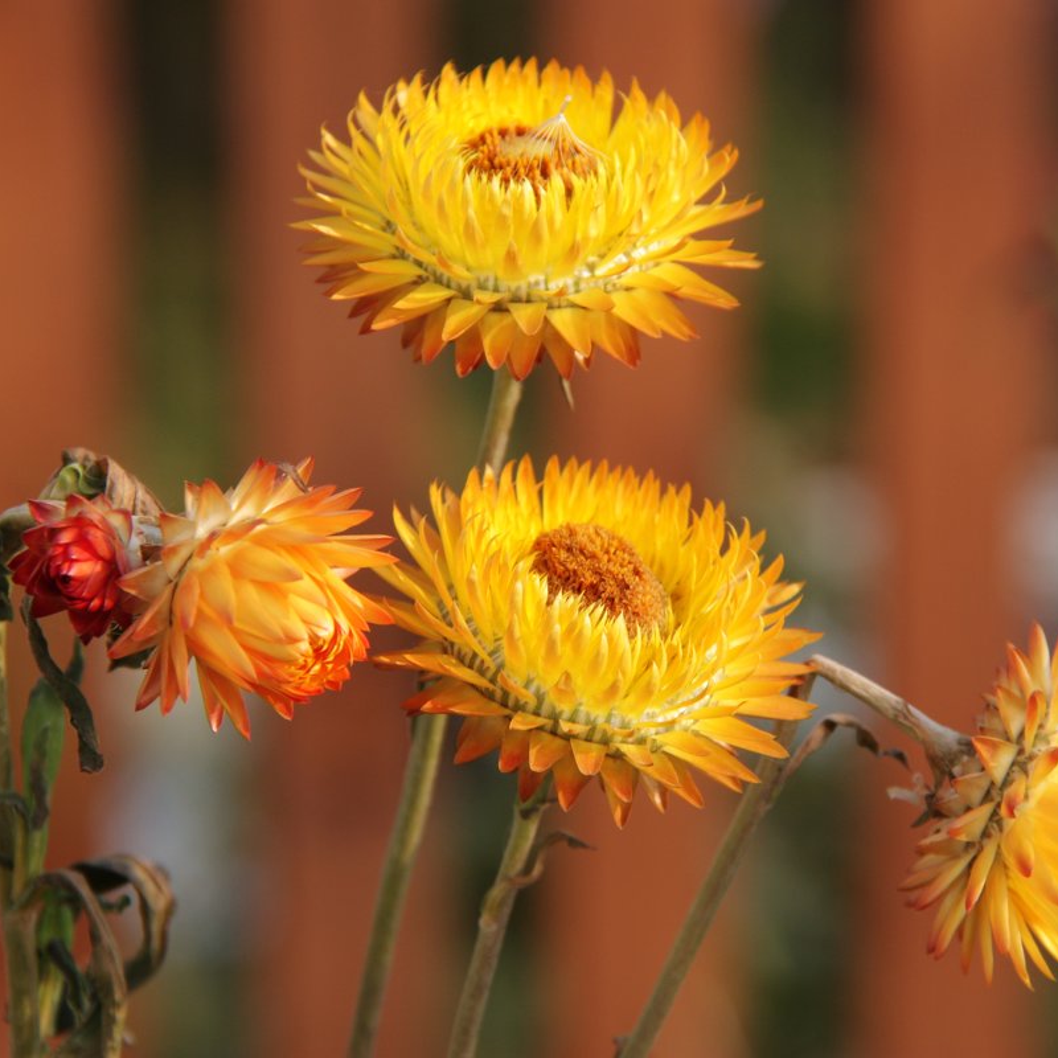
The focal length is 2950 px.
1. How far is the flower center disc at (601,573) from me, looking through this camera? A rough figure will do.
0.31 metres
